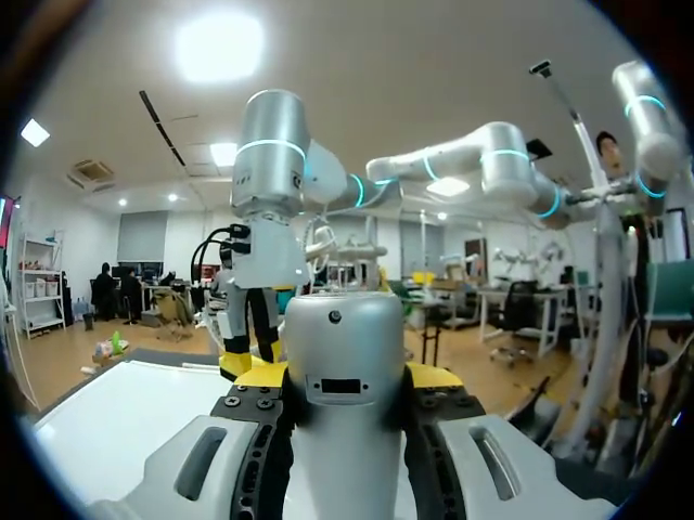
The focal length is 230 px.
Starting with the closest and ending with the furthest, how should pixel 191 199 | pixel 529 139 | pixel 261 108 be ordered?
pixel 261 108
pixel 529 139
pixel 191 199

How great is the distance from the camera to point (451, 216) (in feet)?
15.609

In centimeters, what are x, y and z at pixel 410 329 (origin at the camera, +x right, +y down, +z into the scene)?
(97.3, 104.2, 369.0)

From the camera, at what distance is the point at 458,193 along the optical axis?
3.866m

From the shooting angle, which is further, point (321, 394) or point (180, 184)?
point (180, 184)

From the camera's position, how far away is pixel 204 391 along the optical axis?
0.298 metres

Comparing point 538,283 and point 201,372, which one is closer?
point 201,372

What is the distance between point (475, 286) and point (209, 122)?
15.721 feet

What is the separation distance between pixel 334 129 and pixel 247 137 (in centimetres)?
253.0

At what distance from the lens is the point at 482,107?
1.625 metres

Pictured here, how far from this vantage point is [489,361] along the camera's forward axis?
2054 mm

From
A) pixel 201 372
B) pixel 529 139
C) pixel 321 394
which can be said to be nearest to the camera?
pixel 321 394

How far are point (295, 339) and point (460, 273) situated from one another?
169.09 inches

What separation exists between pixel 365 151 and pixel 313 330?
318.8 cm

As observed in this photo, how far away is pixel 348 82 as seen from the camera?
1.550 meters

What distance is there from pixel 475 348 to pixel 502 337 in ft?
2.240

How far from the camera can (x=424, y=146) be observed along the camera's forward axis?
8.529 feet

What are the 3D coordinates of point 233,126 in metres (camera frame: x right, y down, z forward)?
(-1.350, -1.615, 1.988)

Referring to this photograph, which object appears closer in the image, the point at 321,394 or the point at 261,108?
the point at 321,394

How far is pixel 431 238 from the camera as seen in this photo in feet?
15.538

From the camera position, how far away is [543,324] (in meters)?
1.854

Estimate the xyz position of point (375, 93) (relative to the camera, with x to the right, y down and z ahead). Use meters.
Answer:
(0.217, -1.638, 1.693)

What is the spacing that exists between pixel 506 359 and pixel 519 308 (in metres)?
0.568
